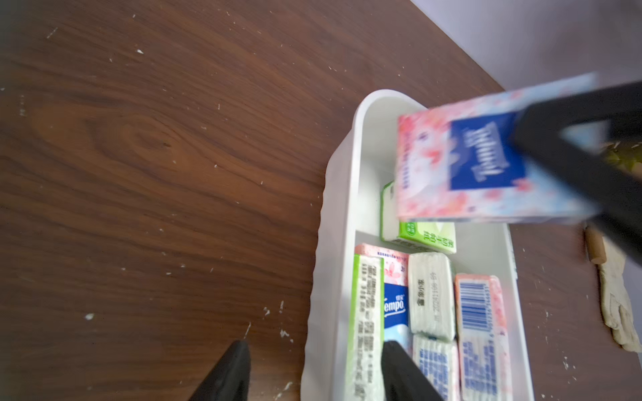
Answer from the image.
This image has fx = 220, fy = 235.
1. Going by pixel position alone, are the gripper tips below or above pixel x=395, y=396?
In the 2D image, the gripper tips are above pixel x=395, y=396.
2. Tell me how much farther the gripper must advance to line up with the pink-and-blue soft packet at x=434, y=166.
The along-axis distance from the fingertips to the pink-and-blue soft packet at x=434, y=166 works out to 4.2 centimeters.
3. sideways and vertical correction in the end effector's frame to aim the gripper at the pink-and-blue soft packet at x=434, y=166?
In the gripper frame, pointing the fingers straight at the pink-and-blue soft packet at x=434, y=166 calls for a shift of 5.3 centimeters to the right and 6.0 centimeters up.
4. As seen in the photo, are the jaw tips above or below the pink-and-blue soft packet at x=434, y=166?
The jaw tips appear below the pink-and-blue soft packet at x=434, y=166 in the photo.
